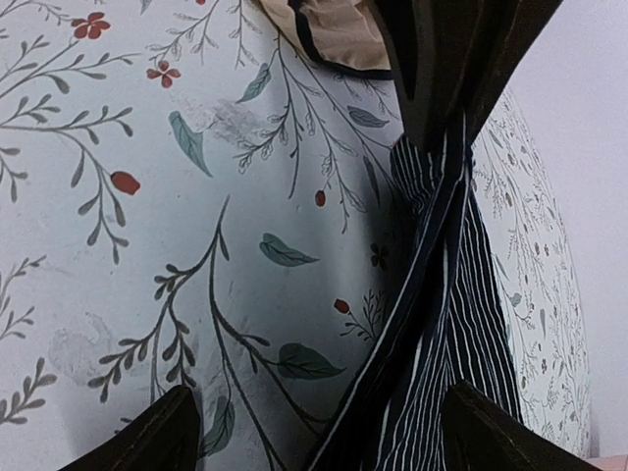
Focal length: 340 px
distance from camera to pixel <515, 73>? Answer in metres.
approximately 0.453 metres
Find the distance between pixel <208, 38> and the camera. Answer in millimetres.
approximately 141 millimetres
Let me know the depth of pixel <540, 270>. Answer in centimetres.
approximately 30.2 centimetres
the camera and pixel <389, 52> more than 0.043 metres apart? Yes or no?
yes
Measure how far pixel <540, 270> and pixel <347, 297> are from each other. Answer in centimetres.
approximately 27.6 centimetres
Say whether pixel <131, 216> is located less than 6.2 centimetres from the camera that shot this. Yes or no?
no
